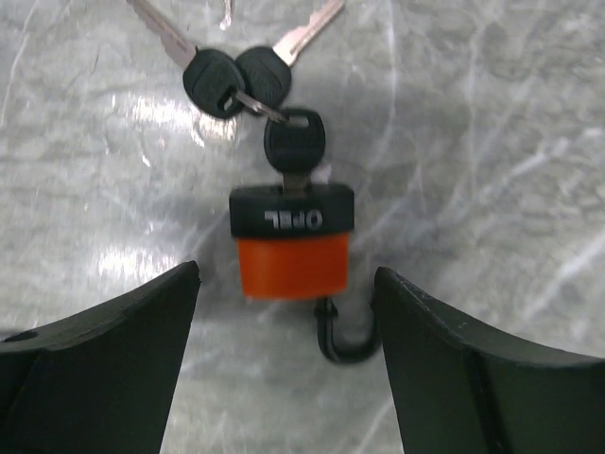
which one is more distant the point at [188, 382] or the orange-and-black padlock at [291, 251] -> Looking at the point at [188, 382] and the orange-and-black padlock at [291, 251], the one further back is the point at [188, 382].
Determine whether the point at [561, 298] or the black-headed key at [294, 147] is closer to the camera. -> Of the point at [561, 298] and the black-headed key at [294, 147], the camera is closer to the black-headed key at [294, 147].
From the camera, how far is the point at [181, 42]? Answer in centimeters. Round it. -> The z-distance from the camera to the point at [181, 42] is 14cm.
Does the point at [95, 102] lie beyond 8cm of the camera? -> yes
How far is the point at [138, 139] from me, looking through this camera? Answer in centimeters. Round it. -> The point at [138, 139] has a depth from the camera of 14cm.
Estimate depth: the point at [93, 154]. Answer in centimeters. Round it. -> The depth of the point at [93, 154] is 14cm.
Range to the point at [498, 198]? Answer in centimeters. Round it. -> The point at [498, 198] sits 16cm from the camera.
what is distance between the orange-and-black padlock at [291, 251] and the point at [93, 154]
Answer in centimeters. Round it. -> The straight-line distance between the orange-and-black padlock at [291, 251] and the point at [93, 154] is 9cm.
